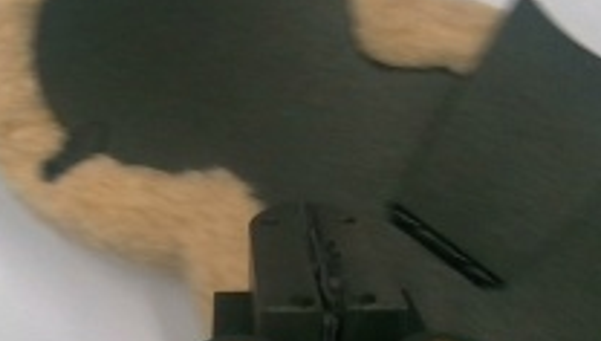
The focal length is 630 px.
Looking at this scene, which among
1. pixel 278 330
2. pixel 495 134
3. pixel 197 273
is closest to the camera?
pixel 278 330

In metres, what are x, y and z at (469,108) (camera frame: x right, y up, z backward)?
(0.043, 0.016, -0.168)

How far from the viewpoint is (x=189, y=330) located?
0.17 m

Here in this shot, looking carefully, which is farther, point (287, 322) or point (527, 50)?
point (527, 50)

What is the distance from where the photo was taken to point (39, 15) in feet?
0.56

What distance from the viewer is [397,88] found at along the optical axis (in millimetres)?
171

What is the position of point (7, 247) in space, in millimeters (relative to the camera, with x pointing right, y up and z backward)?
(-84, -22, -171)

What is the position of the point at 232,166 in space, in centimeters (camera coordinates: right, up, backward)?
(-1.7, 0.1, -15.7)

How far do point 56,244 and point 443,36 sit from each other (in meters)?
0.12

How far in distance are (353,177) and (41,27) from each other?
9.3cm

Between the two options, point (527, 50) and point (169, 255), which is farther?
point (527, 50)

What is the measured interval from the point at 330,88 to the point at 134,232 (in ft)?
0.21

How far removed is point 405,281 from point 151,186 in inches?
2.58

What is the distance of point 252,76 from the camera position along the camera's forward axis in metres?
0.17

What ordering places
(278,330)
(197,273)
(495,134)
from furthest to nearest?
(495,134), (197,273), (278,330)

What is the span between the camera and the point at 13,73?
0.16m

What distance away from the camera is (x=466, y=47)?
17.5 centimetres

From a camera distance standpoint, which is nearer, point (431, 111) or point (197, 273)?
point (197, 273)

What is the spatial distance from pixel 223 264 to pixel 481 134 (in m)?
0.07

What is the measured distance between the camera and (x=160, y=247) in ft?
0.48

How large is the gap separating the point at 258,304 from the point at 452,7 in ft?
0.41

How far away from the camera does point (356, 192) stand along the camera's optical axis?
159 millimetres

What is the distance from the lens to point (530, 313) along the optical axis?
0.15 m
